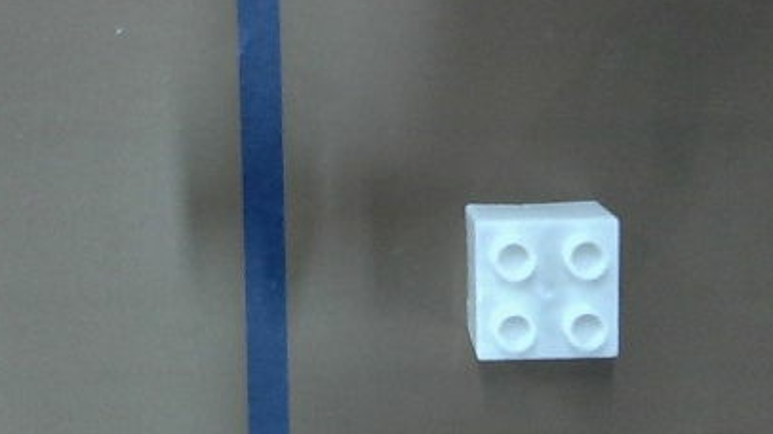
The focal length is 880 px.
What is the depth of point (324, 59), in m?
0.204
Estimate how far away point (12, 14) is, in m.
0.202
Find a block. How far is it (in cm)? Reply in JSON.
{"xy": [539, 261], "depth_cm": 19.2}
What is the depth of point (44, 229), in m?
0.208
